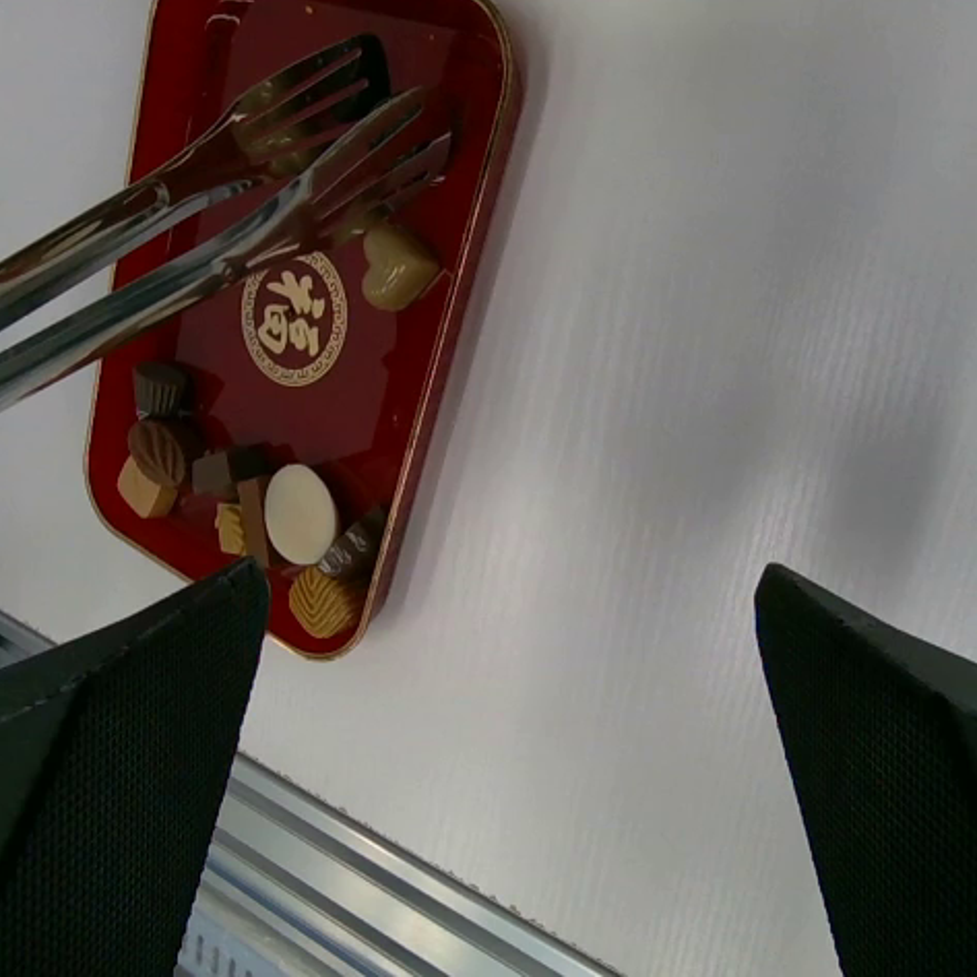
The tan heart at (403, 269) has a depth from the camera of 11.0 in.
In camera coordinates, the gold emblem has a depth of 12.4 in.
The real-world width of the tan heart at (403, 269) is close to 1.0 in.
From the tan heart at (403, 269) to the red tray at (358, 420) it is 2.4 in.
